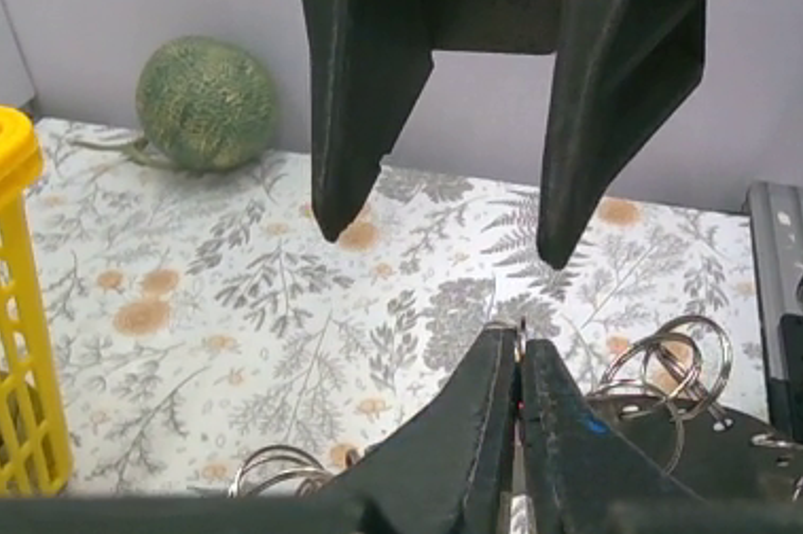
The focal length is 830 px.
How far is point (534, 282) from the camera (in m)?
0.69
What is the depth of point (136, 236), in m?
0.70
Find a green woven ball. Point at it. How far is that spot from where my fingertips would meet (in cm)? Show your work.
Where the fingertips would meet: at (518, 352), depth ~ 14.9 cm
Green woven ball: at (206, 94), depth ~ 70.1 cm
Forward = object depth - fingertip depth = 70.1 - 14.9 = 55.2 cm
Right of the fingertips ~ -26.9 cm
Down from the fingertips ~ -15.1 cm
Total distance = sqrt(forward**2 + right**2 + down**2) = sqrt(55.2**2 + (-26.9)**2 + (-15.1)**2) = 63.2 cm
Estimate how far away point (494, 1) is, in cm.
22.8
